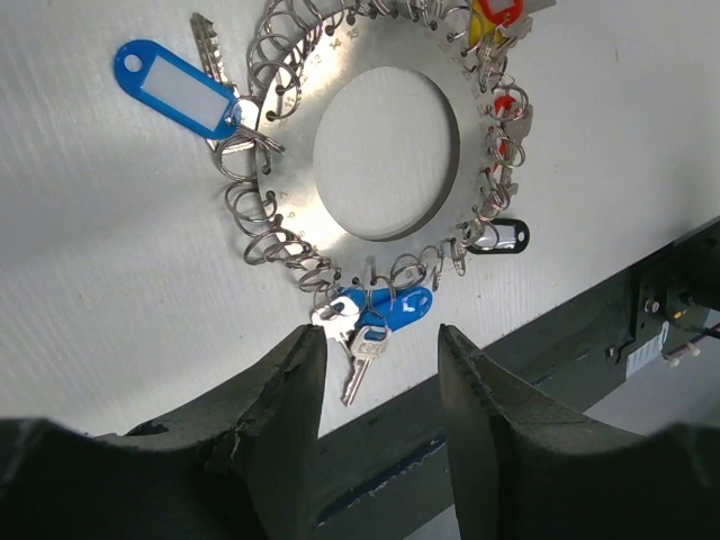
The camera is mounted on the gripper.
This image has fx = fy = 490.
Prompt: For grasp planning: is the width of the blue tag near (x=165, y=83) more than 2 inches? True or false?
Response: False.

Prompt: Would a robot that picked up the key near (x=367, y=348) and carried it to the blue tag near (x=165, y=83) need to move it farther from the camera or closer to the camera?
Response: Closer.

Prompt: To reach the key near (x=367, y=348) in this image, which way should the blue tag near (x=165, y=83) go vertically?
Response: Down.

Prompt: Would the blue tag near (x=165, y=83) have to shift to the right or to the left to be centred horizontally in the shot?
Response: Right.

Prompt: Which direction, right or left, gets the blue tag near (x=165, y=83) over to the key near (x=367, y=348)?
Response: Right.

